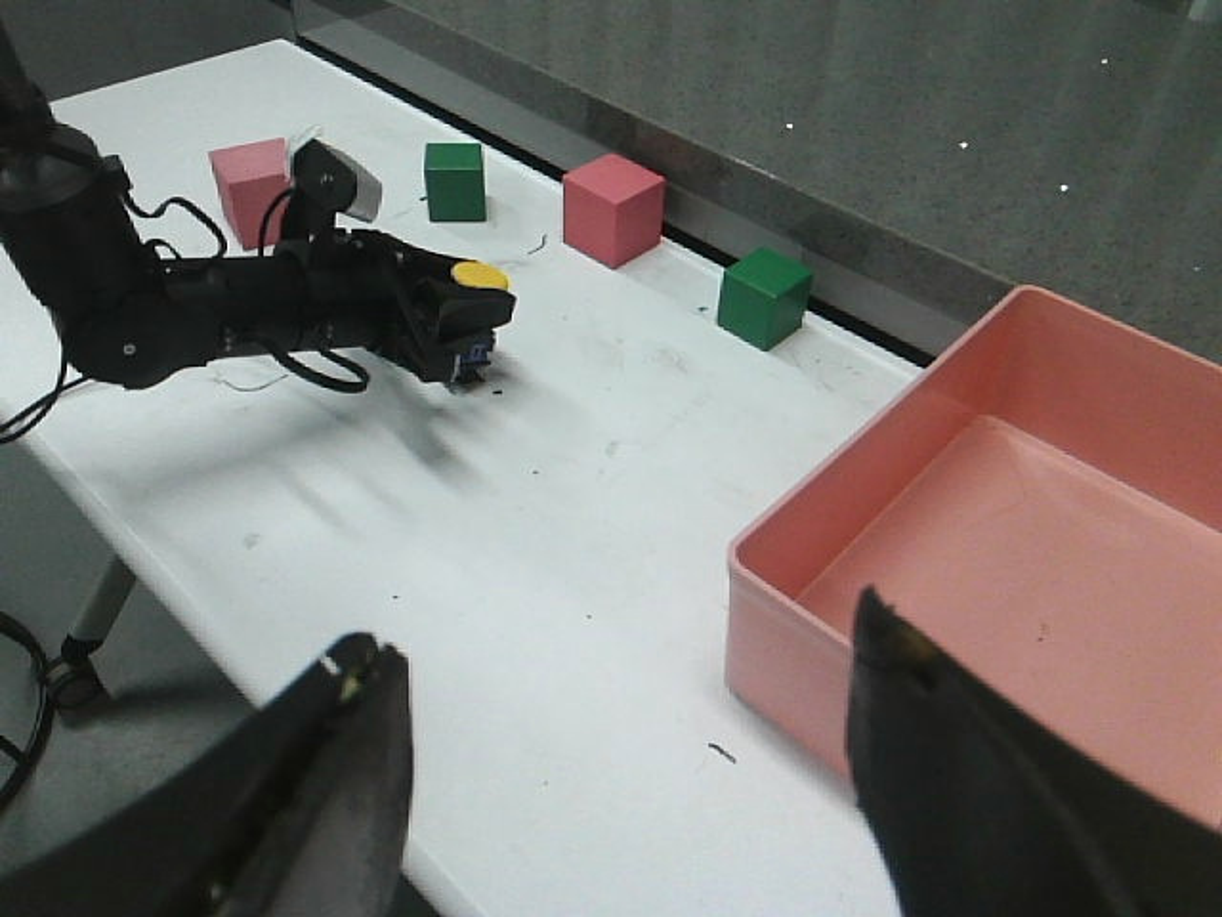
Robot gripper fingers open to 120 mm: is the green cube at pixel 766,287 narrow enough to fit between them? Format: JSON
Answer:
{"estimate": true}
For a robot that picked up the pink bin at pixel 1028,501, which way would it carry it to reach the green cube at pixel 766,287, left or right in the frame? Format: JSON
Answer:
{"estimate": "left"}
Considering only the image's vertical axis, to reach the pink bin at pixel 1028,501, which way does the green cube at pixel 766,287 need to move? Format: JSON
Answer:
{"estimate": "down"}
